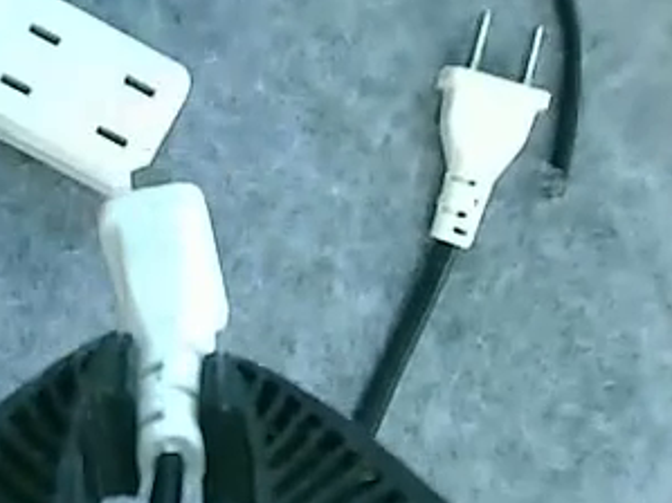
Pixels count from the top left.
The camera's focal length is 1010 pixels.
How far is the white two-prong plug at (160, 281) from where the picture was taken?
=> Around 13.3 centimetres
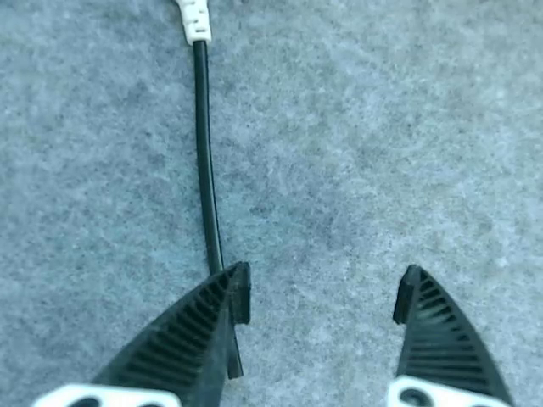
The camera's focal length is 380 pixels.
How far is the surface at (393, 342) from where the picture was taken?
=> Around 14.7 centimetres
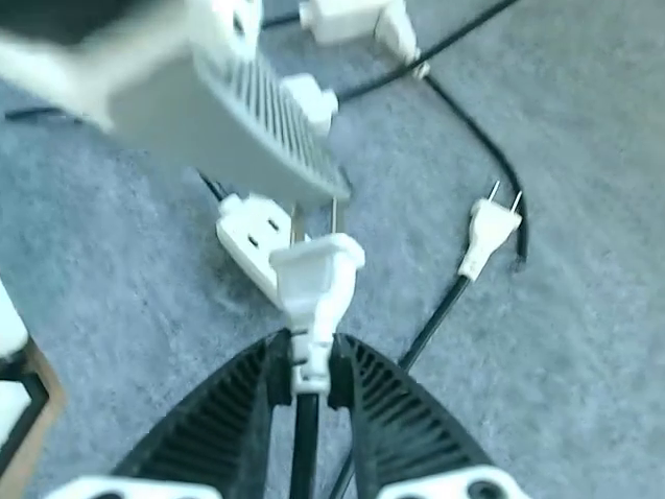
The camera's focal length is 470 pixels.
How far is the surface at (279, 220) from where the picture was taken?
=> Around 21.5 centimetres
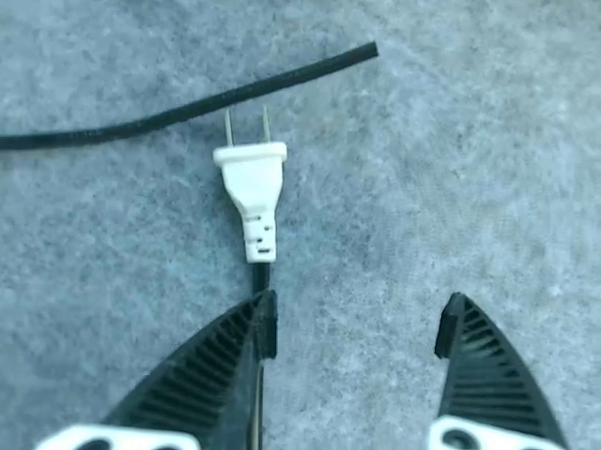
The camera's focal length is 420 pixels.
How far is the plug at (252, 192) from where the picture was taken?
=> Around 14.0 centimetres
